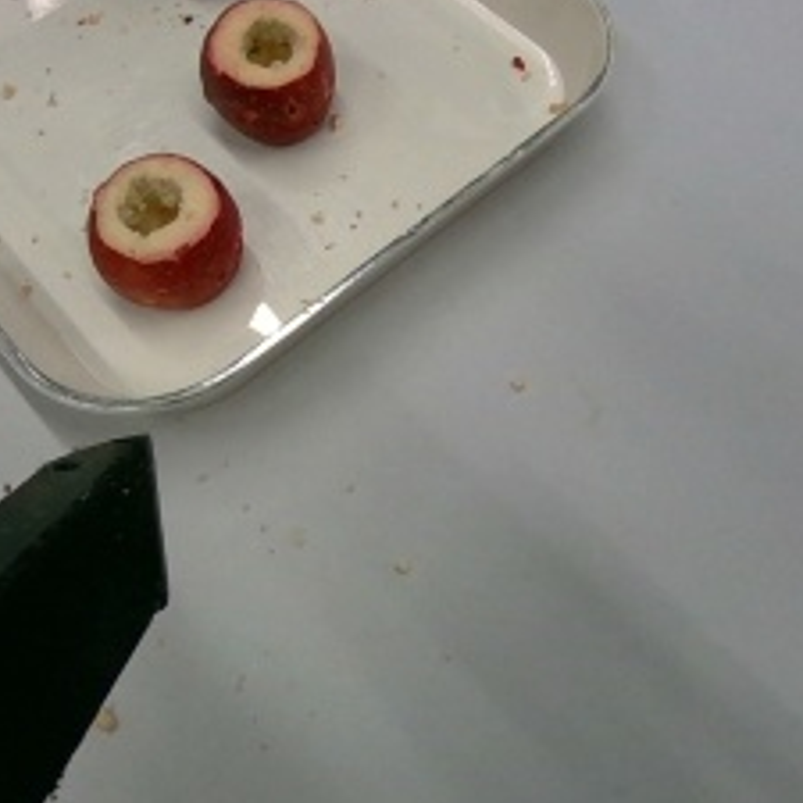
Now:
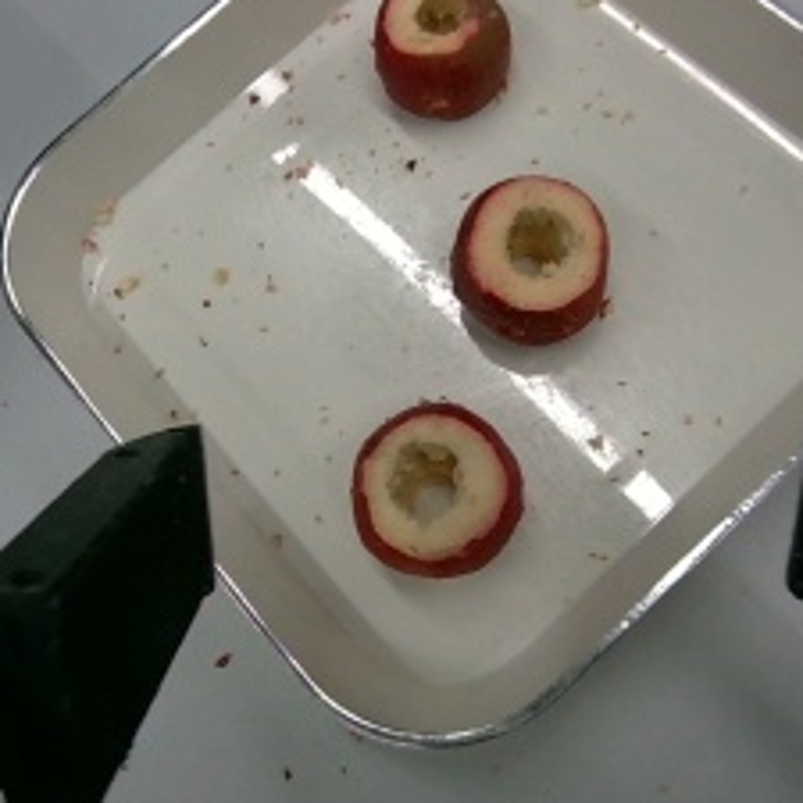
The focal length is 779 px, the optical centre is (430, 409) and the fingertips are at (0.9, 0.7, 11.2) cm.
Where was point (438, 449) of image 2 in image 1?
[166, 184]
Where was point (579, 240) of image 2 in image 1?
[302, 42]
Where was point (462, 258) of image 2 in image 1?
[204, 50]
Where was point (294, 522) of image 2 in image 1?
[44, 277]
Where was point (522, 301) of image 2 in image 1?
[249, 79]
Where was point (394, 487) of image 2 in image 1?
[125, 216]
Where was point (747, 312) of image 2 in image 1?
[450, 130]
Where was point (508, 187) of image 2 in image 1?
[248, 3]
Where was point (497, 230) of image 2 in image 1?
[236, 31]
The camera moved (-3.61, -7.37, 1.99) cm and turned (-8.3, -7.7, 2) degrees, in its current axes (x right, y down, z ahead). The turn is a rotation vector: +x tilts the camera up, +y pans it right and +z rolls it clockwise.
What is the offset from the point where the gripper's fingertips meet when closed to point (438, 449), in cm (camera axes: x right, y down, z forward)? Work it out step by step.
Match in image 1: (166, 184)
Lens distortion: small
Without the rotation = (166, 184) rotated by (8.3, 7.7, -2) degrees = (258, 74)
Shift in y = 74 − 449 = -375 px
Pixels from centre = 74 − 409 = -335 px
Depth = (focal length × move down − pixels from centre × move ahead) / shift = (779 × (-7.37) − (-335) × 1.99) / (-375) = (-5741.23 − (-666.65)) / (-375) = -5074.58 / (-375) = 13.5 cm
Right of the camera = (x − centre x) × depth / focal length = (438 − 430) × 13.5 / 779 = 0.1 cm
Down from the camera = (y − centre y) × depth / focal length = (449 − 409) × 13.5 / 779 = 0.7 cm
From the fingertips = (right, down, depth) − fingertips = (0.1, 0.7, 13.5) − (0.9, 0.7, 11.2) = (-0.8, 0.0, 2.3) cm
If I closed now, would that point be between the fingertips? no
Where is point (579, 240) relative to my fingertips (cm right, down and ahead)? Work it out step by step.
Match in image 1: (302, 42)
Lens distortion: small
Without the rotation = (302, 42) rotated by (8.3, 7.7, -2) degrees = (386, -97)
Shift in y = -97 − 240 = -337 px
Pixels from centre = -97 − 409 = -506 px
Depth = (focal length × move down − pixels from centre × move ahead) / shift = (779 × (-7.37) − (-506) × 1.99) / (-337) = (-5741.23 − (-1006.94)) / (-337) = -4734.29 / (-337) = 14.0 cm
Right of the camera = (x − centre x) × depth / focal length = (579 − 430) × 14.0 / 779 = 2.7 cm
Down from the camera = (y − centre y) × depth / focal length = (240 − 409) × 14.0 / 779 = -3.0 cm
From the fingertips = (right, down, depth) − fingertips = (2.7, -3.0, 14.0) − (0.9, 0.7, 11.2) = (1.8, -3.7, 2.8) cm
If I closed now, would that point be between the fingertips? no
